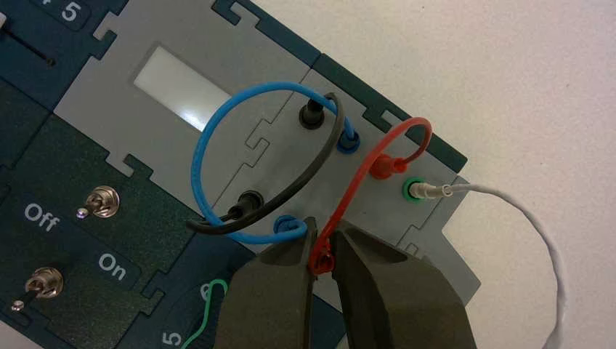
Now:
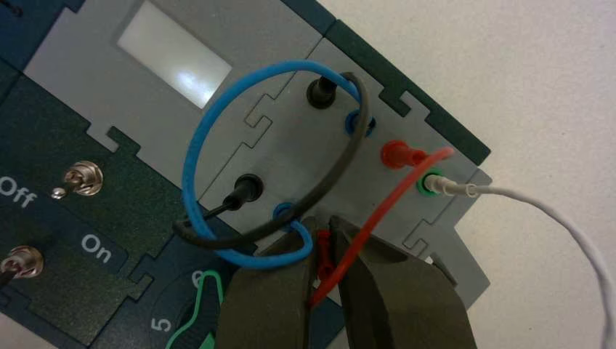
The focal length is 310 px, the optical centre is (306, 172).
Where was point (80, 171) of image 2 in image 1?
[100, 194]
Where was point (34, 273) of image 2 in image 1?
[54, 292]
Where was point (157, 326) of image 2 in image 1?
[168, 341]
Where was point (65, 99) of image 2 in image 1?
[87, 133]
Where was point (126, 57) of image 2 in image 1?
[141, 93]
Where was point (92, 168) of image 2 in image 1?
[110, 192]
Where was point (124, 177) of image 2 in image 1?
[138, 199]
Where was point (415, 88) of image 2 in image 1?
[393, 107]
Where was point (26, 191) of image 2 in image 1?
[50, 216]
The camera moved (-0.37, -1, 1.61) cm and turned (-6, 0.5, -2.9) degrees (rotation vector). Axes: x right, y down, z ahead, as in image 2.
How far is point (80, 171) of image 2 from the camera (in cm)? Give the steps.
In image 1: (100, 194)
Lens distortion: small
Without the rotation = (100, 194) rotated by (6, -0.5, 2.9) degrees = (96, 151)
Parallax in y = 151 - 171 = -20 px
Pixels from centre = 151 - 172 = -21 px
Depth = (focal length * move down - pixels from centre * move ahead) / parallax = (310 * (-1) - (-21) * 1.61) / (-20) = (-310 - (-33.81)) / (-20) = -276.19 / (-20) = 13.8 cm
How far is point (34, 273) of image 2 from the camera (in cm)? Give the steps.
In image 1: (54, 292)
Lens distortion: small
Without the rotation = (54, 292) rotated by (6, -0.5, 2.9) degrees = (53, 244)
Parallax in y = 244 - 273 = -29 px
Pixels from centre = 244 - 172 = 72 px
Depth = (focal length * move down - pixels from centre * move ahead) / parallax = (310 * (-1) - 72 * 1.61) / (-29) = (-310 - 115.92) / (-29) = -425.92 / (-29) = 14.7 cm
